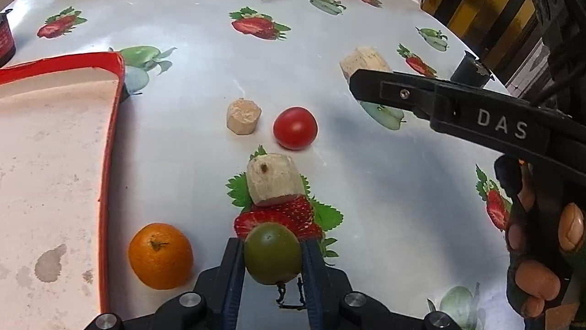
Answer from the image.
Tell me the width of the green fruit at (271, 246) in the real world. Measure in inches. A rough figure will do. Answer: 1 inch
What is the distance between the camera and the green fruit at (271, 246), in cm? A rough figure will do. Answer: 11 centimeters
